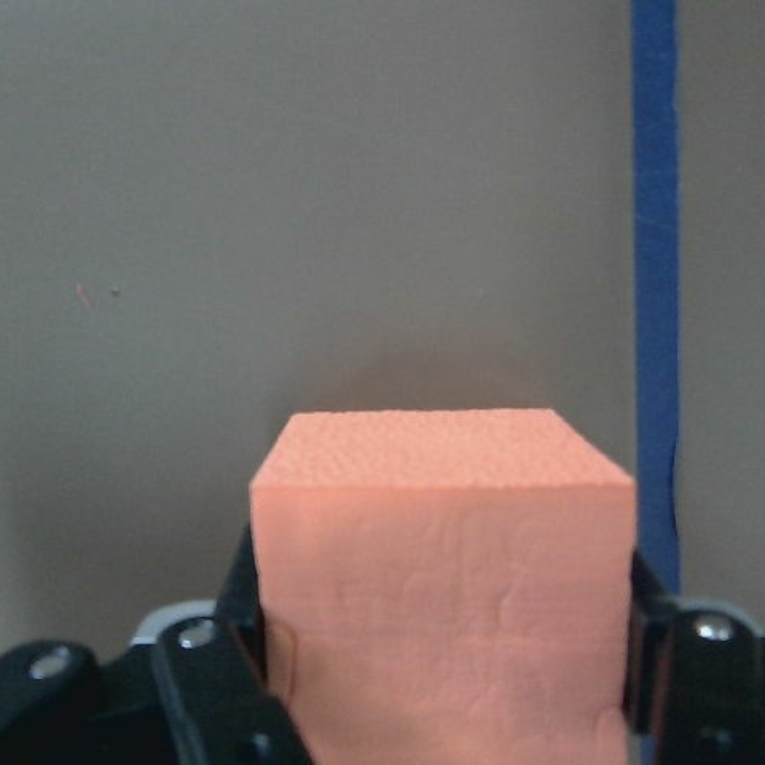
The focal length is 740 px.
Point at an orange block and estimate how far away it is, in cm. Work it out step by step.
Pixel: (445, 550)
Edges: (260, 587), (628, 587)
Apparent size = 628 - 260 = 368 px
Physical size ≈ 6.0 cm
Depth = focal length × physical size / apparent size = 740 × 6.0 / 368 = 12.1 cm
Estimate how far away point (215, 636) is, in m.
0.108
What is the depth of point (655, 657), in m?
0.113
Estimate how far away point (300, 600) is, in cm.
12.1
